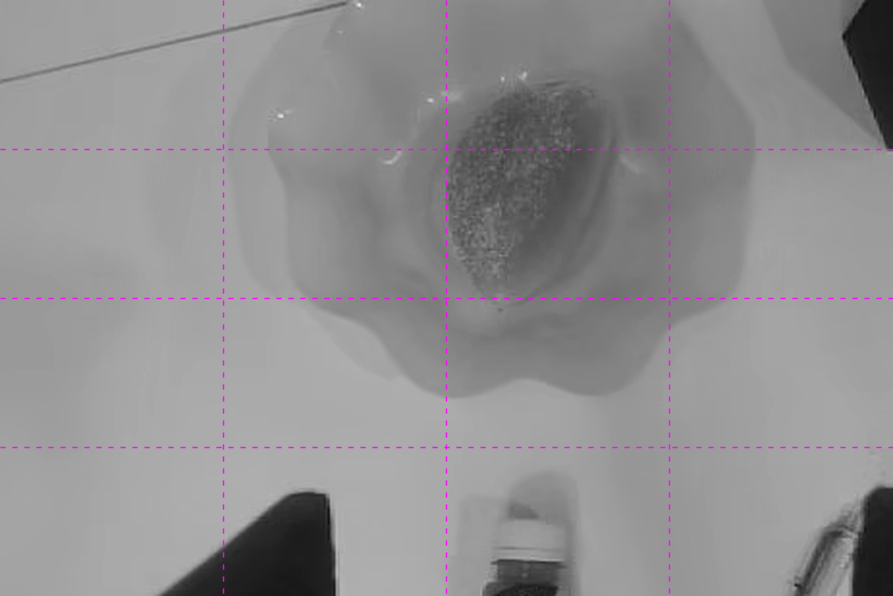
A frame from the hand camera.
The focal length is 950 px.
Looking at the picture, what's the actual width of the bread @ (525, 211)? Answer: 6.8 cm
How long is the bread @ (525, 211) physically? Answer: 10.5 cm
